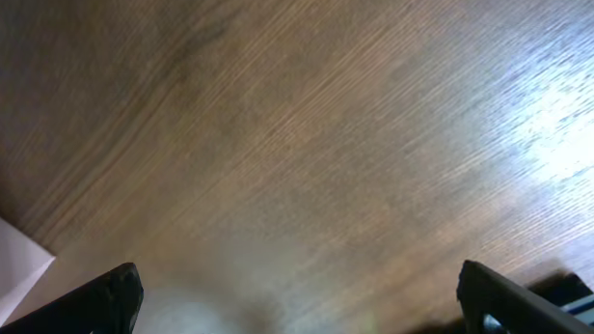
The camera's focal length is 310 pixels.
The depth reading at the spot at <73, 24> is 23cm.
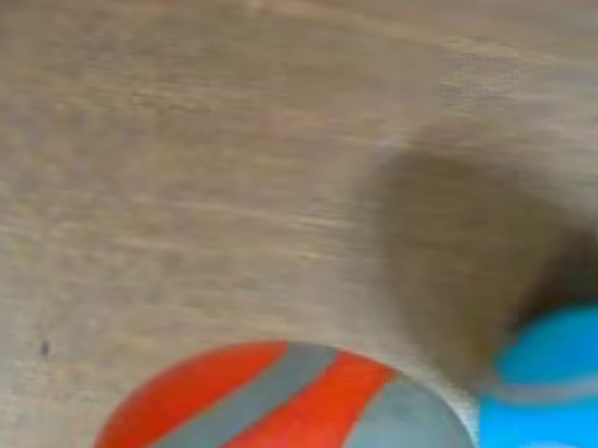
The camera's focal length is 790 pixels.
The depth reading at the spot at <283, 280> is 20cm.
